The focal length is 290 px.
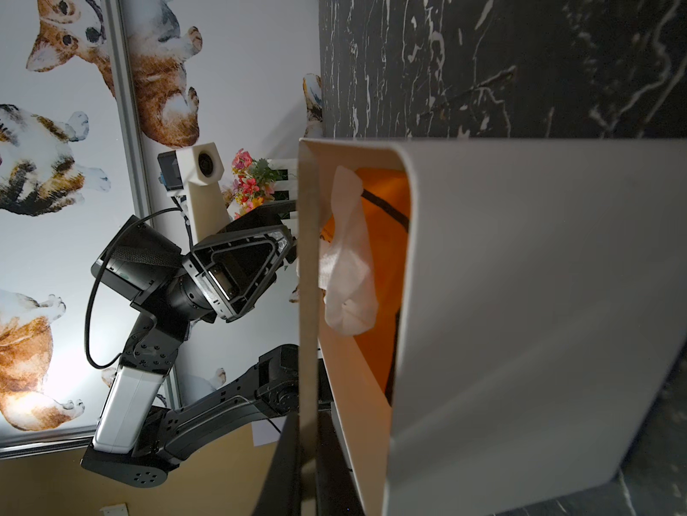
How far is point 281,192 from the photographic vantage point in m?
0.56

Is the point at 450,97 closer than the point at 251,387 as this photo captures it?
Yes

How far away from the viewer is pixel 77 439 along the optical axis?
0.65 metres

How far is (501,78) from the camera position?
16.1cm

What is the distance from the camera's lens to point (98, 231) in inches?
23.88

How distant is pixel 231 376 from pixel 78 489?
0.68m

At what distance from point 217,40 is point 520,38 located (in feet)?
2.18

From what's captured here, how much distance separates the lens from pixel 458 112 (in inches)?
7.68

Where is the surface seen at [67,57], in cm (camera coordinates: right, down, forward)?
(-57.3, -38.8, 53.6)

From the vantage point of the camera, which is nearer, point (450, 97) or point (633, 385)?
point (633, 385)

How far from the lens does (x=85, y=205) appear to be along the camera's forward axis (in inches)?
23.23

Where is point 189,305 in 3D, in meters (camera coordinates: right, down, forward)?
(-0.181, 0.051, 0.317)

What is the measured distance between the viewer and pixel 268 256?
0.26 meters

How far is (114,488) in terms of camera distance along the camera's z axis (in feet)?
2.78

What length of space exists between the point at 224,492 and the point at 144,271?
0.99 m

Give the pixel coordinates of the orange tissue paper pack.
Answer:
(382,223)

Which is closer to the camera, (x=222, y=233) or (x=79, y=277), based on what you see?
(x=222, y=233)

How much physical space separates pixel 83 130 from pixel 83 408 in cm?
64.3
